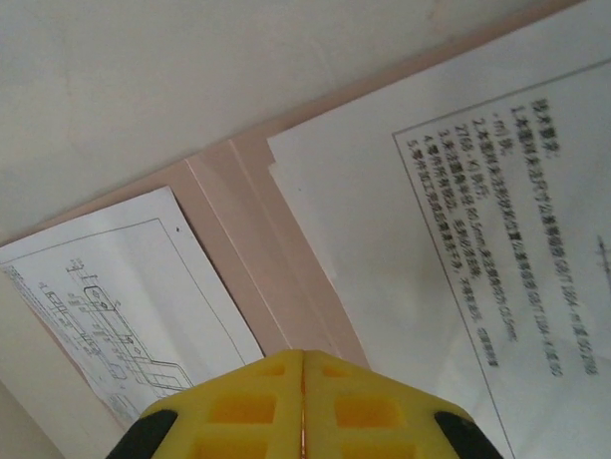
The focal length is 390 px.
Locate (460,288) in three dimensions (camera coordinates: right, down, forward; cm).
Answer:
(3.7, 1.4, 9.3)

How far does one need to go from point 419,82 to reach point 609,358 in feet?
0.23

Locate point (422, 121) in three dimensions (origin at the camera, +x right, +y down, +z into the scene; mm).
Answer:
(23, -22, 78)

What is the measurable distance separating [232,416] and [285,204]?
5.4 cm

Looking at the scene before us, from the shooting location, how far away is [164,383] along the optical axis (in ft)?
0.70

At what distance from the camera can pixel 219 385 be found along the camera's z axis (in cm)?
7.2

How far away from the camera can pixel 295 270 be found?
0.12 meters

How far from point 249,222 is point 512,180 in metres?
0.07

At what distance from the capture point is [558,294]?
8.2cm

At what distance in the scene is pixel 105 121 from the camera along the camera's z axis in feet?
0.42

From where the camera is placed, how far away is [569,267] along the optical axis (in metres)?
0.08

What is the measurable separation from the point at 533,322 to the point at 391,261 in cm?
3.4

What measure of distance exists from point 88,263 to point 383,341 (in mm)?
149

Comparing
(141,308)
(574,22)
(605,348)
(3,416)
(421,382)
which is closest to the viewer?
(574,22)

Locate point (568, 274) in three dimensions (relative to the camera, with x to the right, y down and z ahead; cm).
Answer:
(5.3, 0.9, 7.9)

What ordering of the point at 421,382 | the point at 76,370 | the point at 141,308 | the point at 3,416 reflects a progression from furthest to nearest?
the point at 3,416, the point at 76,370, the point at 141,308, the point at 421,382

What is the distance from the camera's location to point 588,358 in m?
0.09

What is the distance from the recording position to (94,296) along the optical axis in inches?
8.06

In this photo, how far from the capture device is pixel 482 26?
0.214 feet

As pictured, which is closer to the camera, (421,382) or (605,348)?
(605,348)

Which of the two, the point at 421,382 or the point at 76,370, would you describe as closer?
the point at 421,382

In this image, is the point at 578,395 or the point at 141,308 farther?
the point at 141,308

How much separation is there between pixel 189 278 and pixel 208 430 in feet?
0.31
